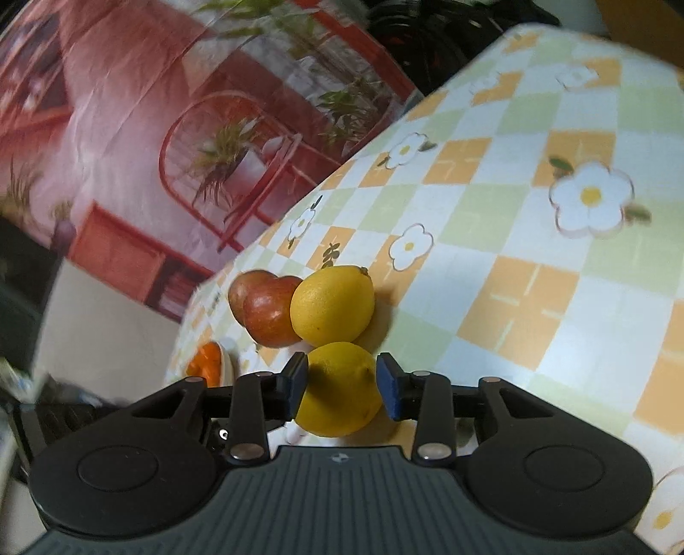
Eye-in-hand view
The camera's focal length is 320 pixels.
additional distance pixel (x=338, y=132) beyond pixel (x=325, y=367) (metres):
0.859
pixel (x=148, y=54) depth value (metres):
0.643
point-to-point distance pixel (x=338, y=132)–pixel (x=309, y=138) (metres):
0.110
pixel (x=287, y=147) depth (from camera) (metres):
0.959
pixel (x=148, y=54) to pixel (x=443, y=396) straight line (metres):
1.095
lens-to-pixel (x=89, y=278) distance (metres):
1.001
